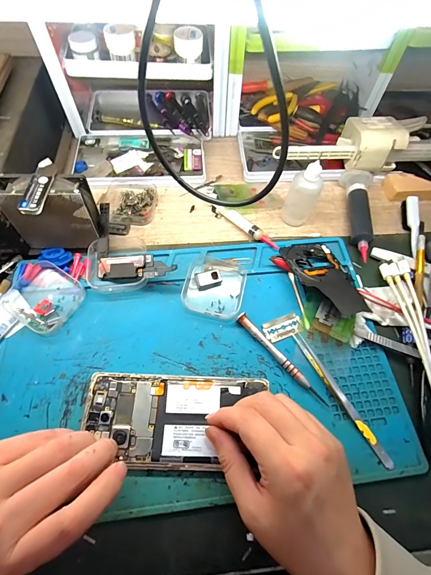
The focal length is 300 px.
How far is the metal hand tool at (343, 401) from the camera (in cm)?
28.1
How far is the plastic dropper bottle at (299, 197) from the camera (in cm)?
36.0
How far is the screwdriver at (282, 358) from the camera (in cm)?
29.3
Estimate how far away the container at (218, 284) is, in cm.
32.9
